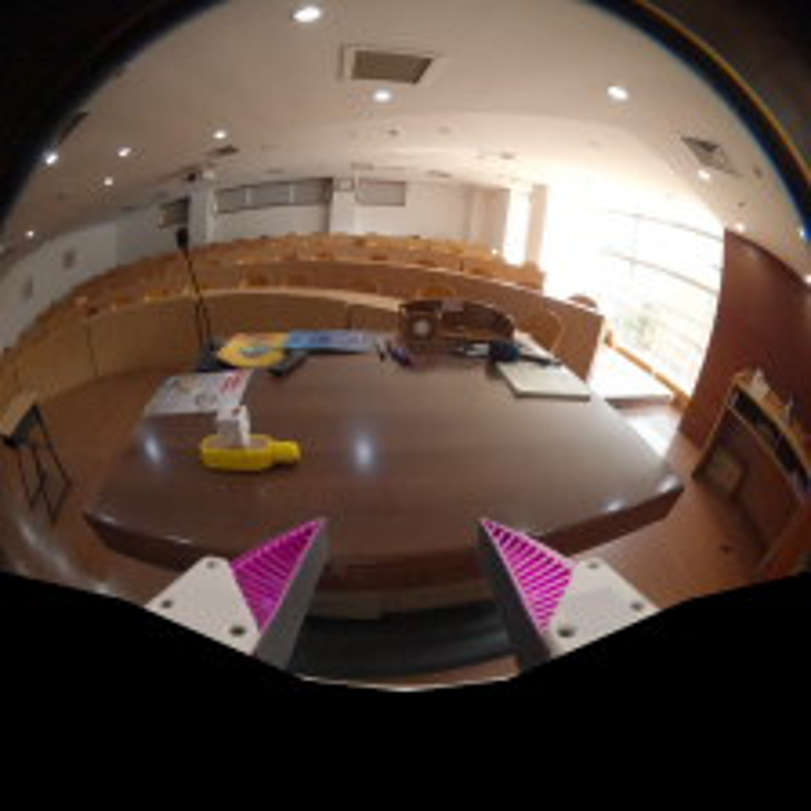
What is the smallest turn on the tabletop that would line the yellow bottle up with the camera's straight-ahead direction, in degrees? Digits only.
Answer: 77
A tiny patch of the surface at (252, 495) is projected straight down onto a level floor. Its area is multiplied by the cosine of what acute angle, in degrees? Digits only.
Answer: 0
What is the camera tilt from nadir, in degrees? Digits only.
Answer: 59
